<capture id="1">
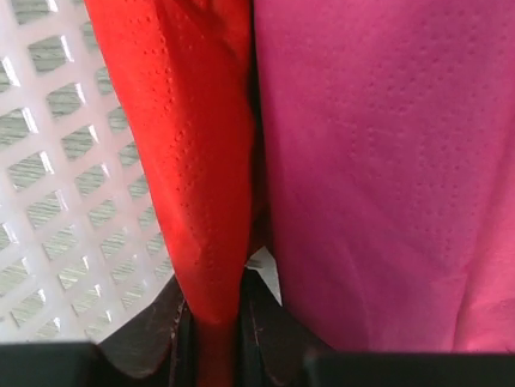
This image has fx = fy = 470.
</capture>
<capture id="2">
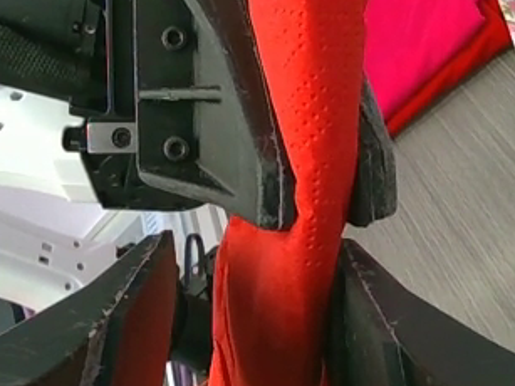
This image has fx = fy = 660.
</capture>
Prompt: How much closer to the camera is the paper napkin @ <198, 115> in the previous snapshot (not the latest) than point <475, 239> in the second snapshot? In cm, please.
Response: 38.2 cm

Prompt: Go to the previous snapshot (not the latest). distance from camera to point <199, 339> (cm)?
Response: 10.8 cm

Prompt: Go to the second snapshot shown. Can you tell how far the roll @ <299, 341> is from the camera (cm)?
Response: 12.6 cm

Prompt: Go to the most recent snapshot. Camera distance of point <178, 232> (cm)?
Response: 75.5 cm

